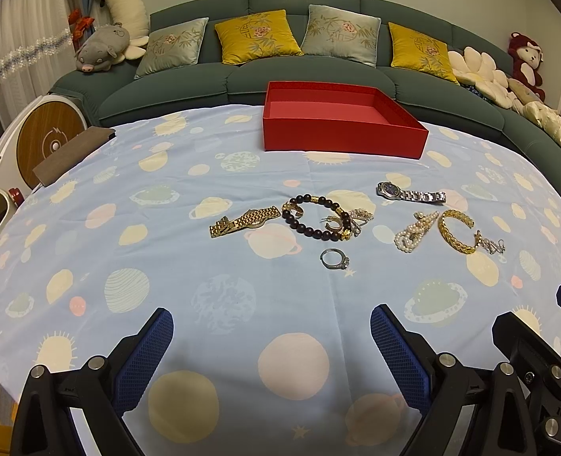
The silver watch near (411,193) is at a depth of 0.262 meters.
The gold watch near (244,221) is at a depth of 0.233 meters.
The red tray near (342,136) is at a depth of 0.308 meters.
